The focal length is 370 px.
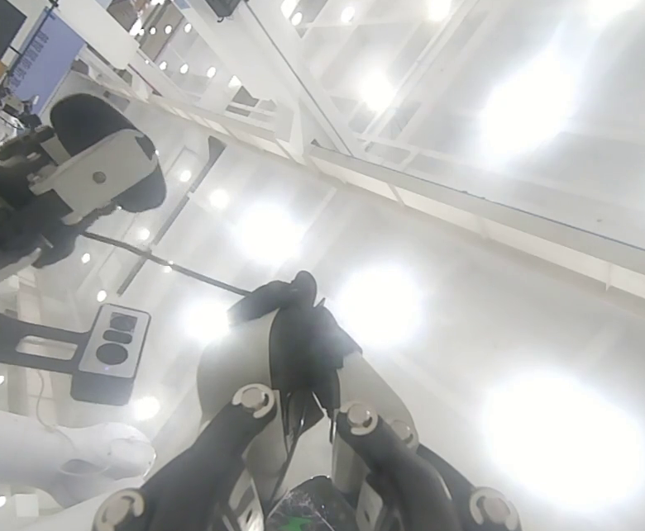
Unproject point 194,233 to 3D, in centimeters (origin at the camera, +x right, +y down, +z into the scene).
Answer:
(-203.2, -43.3, 593.6)

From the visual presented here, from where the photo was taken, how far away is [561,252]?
224.1cm

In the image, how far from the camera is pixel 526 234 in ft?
7.62

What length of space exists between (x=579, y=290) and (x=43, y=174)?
9.420 ft

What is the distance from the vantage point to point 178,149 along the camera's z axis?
6619 mm

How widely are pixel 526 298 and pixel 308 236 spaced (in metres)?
2.35

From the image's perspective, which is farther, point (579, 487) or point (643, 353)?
point (643, 353)

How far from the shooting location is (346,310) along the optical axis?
334.2cm

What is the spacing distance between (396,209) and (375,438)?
11.942 ft

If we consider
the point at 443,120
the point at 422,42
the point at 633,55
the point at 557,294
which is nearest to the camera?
the point at 557,294

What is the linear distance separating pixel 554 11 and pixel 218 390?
4.18m

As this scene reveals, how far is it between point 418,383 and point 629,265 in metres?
1.47

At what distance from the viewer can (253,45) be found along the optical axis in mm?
3308

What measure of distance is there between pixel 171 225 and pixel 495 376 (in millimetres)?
5475

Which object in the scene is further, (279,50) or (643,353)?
(279,50)

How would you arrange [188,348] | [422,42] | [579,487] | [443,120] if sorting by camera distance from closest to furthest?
[579,487], [443,120], [422,42], [188,348]

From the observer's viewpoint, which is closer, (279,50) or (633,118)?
(633,118)

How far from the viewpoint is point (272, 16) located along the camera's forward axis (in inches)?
127.13

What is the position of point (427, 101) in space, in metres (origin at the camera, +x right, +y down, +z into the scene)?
(0.951, -1.434, 3.693)

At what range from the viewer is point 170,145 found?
6.69 metres

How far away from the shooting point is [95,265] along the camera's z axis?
6.03 m

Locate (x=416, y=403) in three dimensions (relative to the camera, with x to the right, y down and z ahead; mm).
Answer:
(703, 1060, 2644)

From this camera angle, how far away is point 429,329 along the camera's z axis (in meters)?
2.91
